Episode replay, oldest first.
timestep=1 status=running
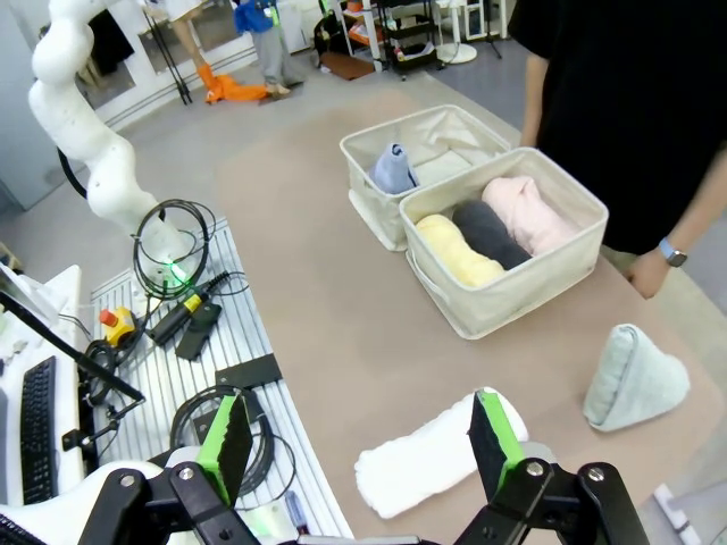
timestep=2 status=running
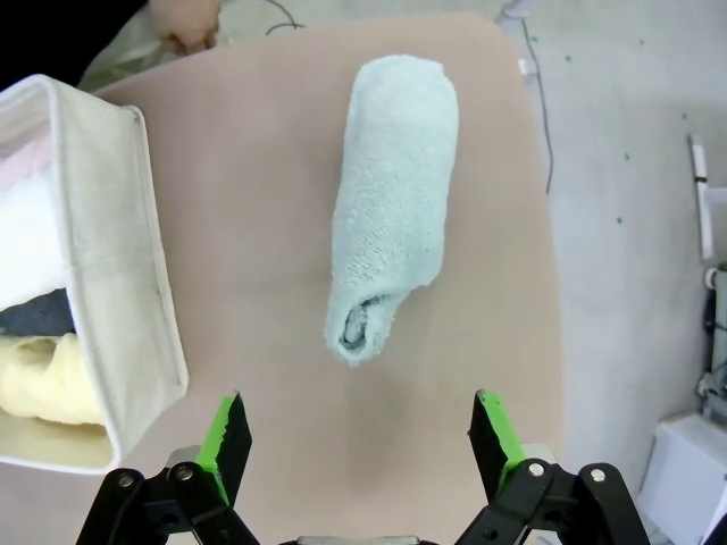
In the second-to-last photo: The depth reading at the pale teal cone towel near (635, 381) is 16.0 inches.
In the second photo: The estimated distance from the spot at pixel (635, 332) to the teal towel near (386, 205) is 63.0 inches.
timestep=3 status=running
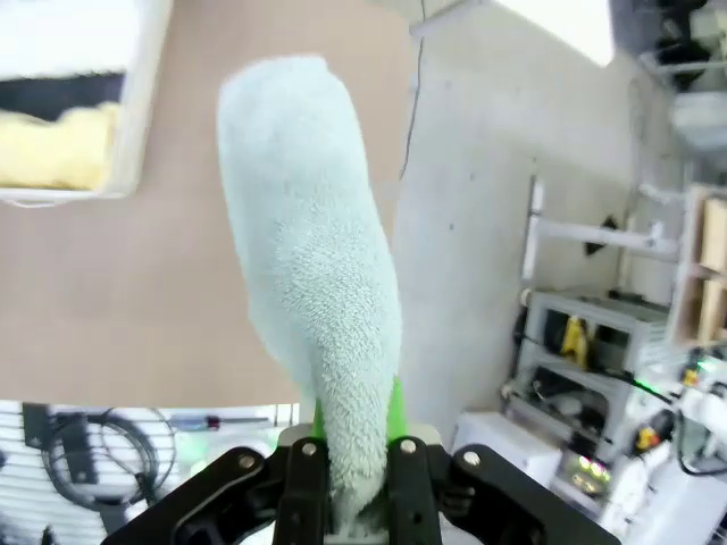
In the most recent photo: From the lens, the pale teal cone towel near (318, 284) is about 5.3 inches away.
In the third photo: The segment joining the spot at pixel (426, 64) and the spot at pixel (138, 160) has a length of 59.4 inches.
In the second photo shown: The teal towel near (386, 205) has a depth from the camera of 7.2 inches.
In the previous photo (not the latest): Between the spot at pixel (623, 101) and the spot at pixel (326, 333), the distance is 64.4 inches.
